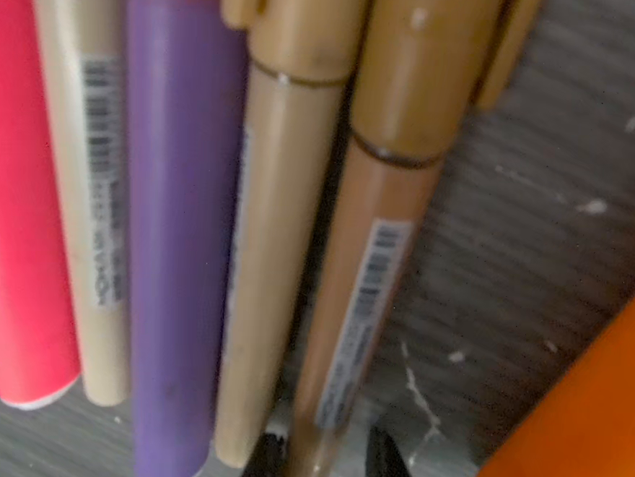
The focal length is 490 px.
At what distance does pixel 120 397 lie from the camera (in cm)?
10.1

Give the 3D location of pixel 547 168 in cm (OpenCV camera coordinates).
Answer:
(3.1, -0.9, 6.4)

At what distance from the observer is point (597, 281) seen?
0.071 meters

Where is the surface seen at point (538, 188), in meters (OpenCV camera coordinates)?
(0.031, -0.007, 0.066)

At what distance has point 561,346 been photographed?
7.9cm

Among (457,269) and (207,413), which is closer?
(457,269)

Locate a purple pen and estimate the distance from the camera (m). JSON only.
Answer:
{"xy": [175, 192], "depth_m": 0.064}

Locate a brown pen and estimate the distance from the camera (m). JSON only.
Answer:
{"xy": [363, 268], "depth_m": 0.065}

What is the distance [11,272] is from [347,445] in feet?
0.232

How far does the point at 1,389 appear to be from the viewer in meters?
0.099

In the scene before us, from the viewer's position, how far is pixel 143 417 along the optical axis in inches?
3.69

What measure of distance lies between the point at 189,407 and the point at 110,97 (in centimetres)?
5.5

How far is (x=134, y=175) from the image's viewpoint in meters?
0.065

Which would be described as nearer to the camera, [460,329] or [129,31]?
[129,31]

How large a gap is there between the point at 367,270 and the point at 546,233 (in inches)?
1.06

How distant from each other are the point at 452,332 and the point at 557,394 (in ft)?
0.057

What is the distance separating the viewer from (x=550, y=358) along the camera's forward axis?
81 millimetres

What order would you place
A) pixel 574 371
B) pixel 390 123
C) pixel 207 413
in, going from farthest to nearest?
pixel 207 413 → pixel 574 371 → pixel 390 123

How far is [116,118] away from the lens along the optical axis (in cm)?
6.3
